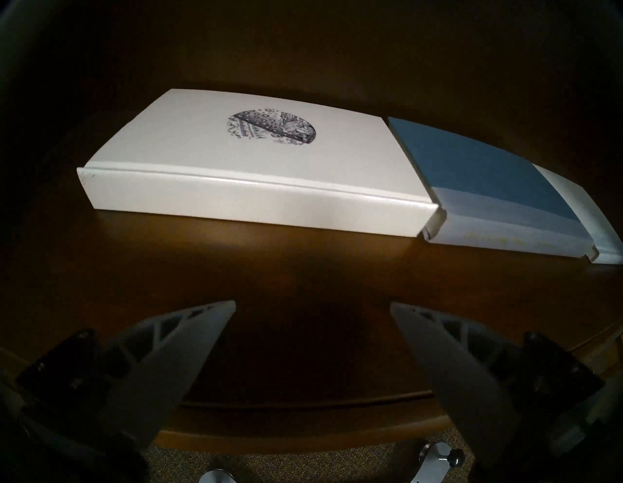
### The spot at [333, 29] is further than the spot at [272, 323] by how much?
My estimate is 8.6 cm.

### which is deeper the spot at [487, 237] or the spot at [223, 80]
The spot at [223, 80] is further away.

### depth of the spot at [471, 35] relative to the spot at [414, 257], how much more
Around 3.6 cm deeper.

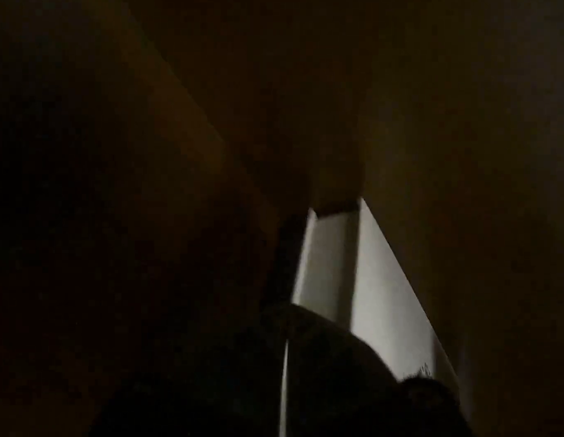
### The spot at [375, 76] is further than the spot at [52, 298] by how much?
My estimate is 4.5 cm.

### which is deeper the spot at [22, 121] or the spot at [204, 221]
The spot at [204, 221] is further away.

